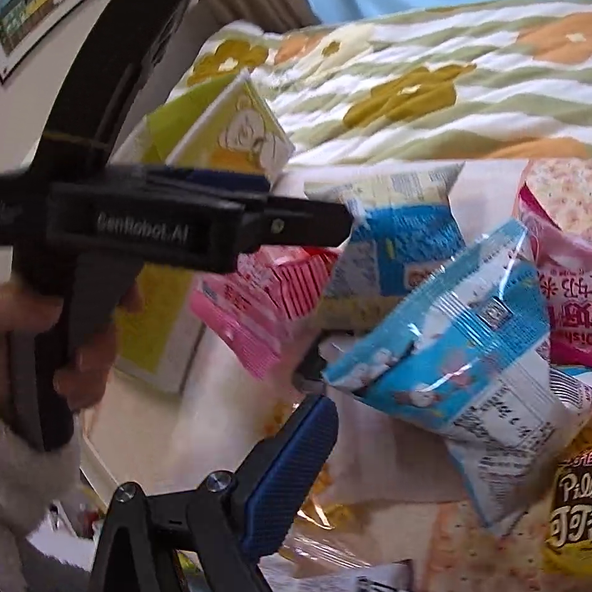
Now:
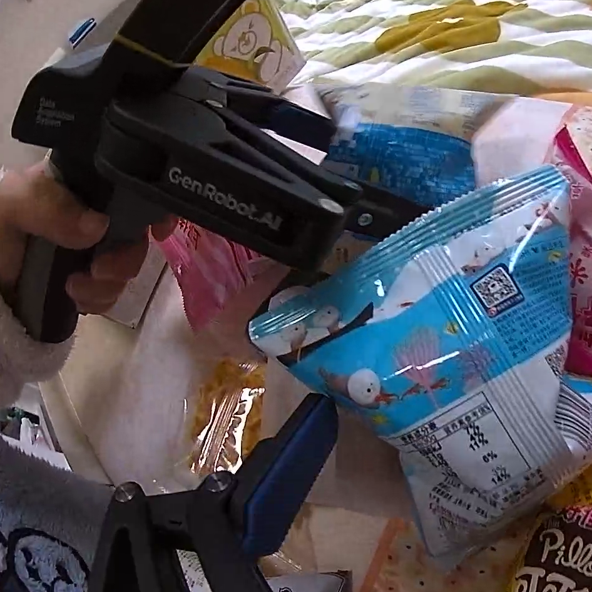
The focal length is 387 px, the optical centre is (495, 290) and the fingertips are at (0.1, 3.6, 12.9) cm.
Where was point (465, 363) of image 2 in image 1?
[485, 364]
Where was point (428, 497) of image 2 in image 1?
[477, 469]
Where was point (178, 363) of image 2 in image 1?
[231, 416]
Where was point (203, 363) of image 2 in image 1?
[258, 410]
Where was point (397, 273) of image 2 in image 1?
[424, 317]
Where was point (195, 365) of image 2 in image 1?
[250, 414]
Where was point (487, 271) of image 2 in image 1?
[485, 303]
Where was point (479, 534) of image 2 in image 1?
[520, 487]
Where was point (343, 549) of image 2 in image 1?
[404, 541]
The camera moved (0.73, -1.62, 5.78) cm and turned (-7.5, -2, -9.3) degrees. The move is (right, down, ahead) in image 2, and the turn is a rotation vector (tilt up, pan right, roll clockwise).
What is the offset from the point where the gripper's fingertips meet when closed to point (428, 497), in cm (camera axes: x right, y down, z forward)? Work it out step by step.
In image 1: (477, 469)
Lens distortion: too large to triangulate
Estimated depth ≈ 11.1 cm
Right of the camera ≈ -2.2 cm
Down from the camera ≈ 6.7 cm
Offset = (right, down, depth) - fingertips = (-2.2, 6.7, 11.1) - (0.1, 3.6, 12.9) = (-2.3, 3.1, -1.8) cm
Would the fingertips close on that exact spot? no
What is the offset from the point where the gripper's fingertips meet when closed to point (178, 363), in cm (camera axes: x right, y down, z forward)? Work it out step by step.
In image 1: (231, 416)
Lens distortion: too large to triangulate
Estimated depth ≈ 19.6 cm
Right of the camera ≈ -21.9 cm
Down from the camera ≈ 5.1 cm
Offset = (right, down, depth) - fingertips = (-21.9, 5.1, 19.6) - (0.1, 3.6, 12.9) = (-22.0, 1.5, 6.7) cm
Would the fingertips close on that exact spot? no
